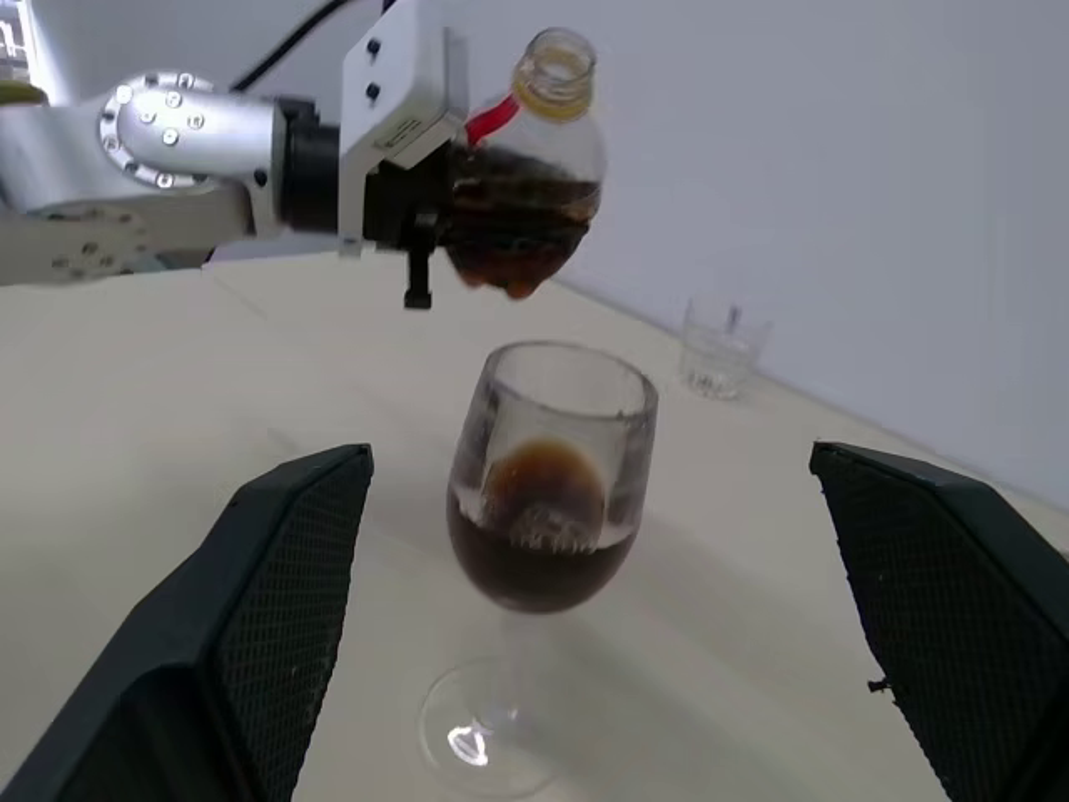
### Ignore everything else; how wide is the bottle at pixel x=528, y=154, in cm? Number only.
6.7

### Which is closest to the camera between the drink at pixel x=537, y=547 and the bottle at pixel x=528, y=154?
drink

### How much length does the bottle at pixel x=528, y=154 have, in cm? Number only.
11.5

